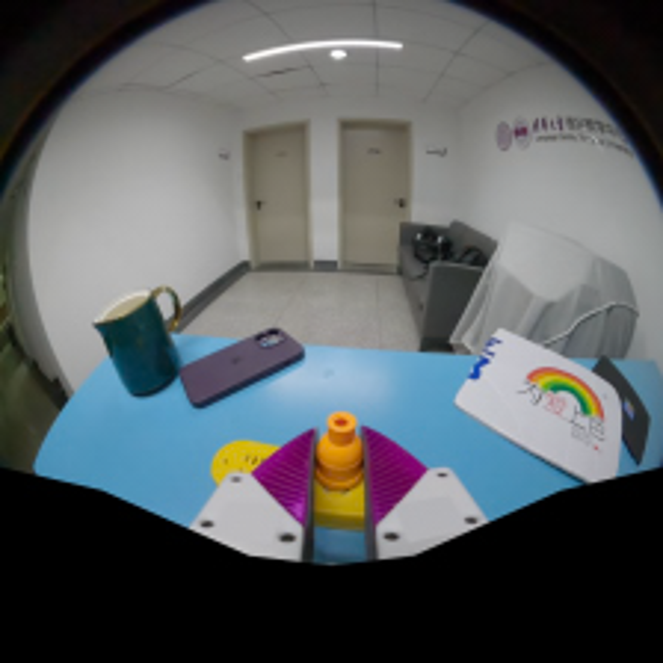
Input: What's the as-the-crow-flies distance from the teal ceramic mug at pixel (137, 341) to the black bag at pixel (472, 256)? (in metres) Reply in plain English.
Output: About 2.086 m apart.
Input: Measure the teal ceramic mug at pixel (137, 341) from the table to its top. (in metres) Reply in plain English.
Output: Its top is 0.114 m up.
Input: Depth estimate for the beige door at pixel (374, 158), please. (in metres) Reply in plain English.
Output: Close to 2.709 m.
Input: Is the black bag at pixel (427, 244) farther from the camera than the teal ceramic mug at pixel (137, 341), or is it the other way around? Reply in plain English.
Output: Looks like the black bag.
